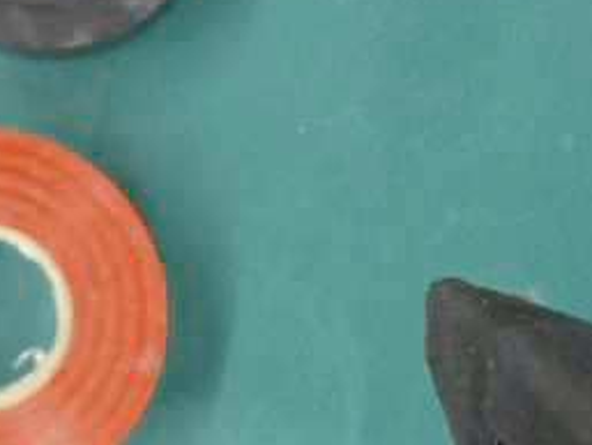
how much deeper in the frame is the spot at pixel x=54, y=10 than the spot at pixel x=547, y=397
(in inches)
6.6 inches
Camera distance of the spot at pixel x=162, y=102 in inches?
11.9 inches
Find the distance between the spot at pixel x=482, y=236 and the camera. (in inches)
12.1 inches
